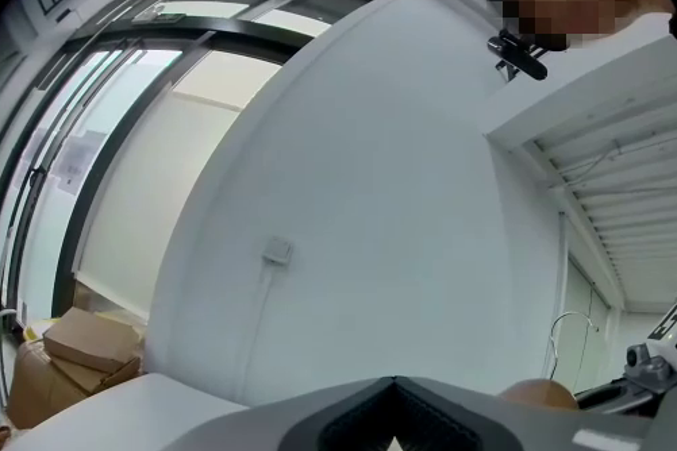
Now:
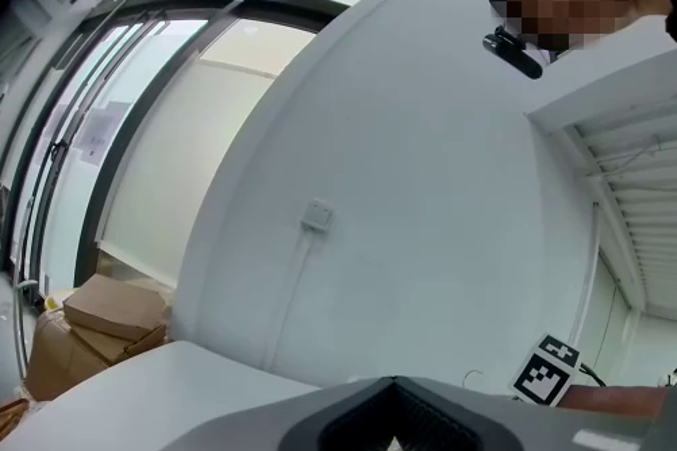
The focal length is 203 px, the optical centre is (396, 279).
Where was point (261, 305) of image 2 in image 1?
[228, 337]
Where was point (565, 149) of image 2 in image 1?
[526, 164]
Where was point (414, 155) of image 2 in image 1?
[371, 184]
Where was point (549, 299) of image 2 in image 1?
[520, 310]
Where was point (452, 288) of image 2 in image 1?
[416, 310]
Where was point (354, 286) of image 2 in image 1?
[317, 315]
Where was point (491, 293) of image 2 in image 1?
[458, 311]
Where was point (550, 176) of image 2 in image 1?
[512, 191]
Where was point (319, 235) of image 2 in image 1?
[280, 267]
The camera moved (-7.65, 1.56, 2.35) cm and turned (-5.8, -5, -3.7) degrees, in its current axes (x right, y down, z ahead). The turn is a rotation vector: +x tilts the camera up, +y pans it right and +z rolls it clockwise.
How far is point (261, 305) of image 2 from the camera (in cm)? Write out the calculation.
Same point in image 1: (228, 337)
Lens distortion: too large to triangulate
Depth by eye ≈ 58.5 cm
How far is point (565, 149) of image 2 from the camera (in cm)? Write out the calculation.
Same point in image 1: (526, 164)
Lens distortion: too large to triangulate
Depth by eye ≈ 113.6 cm
